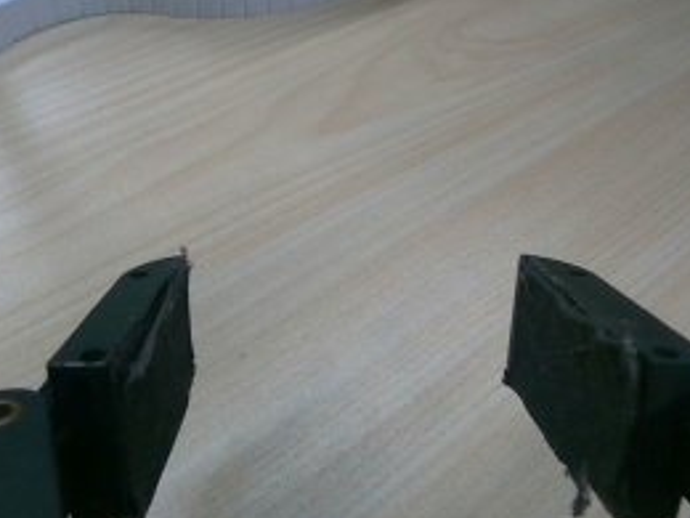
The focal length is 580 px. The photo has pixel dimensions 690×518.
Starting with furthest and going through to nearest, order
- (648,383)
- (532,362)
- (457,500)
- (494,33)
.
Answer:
(494,33), (457,500), (532,362), (648,383)

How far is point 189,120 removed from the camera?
0.652 feet

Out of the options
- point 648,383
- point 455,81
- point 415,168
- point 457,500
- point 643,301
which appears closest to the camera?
point 648,383

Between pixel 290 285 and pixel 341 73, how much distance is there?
0.343 feet

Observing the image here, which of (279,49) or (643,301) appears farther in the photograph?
(279,49)

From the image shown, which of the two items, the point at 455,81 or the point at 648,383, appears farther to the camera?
the point at 455,81

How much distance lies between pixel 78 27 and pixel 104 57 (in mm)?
28

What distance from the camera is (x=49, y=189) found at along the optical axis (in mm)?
173

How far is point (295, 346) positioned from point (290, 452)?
2.7 cm

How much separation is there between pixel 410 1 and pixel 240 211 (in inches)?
5.96

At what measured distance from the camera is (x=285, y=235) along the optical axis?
0.168 m

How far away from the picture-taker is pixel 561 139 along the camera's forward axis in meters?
0.205

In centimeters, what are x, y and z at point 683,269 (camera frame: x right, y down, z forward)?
(9.6, 0.3, 17.1)

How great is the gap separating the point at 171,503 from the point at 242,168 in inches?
4.11

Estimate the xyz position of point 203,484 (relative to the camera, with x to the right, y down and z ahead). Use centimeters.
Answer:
(-3.0, 4.8, 12.1)

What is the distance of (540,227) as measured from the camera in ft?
0.583

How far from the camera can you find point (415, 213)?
177mm

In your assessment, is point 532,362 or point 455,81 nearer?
point 532,362

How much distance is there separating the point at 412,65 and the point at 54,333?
6.48 inches

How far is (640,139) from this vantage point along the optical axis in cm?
20.8

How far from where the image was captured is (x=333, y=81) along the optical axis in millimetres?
220

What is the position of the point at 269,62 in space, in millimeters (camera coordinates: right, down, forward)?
(-30, -78, 225)

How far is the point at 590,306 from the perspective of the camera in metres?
0.082
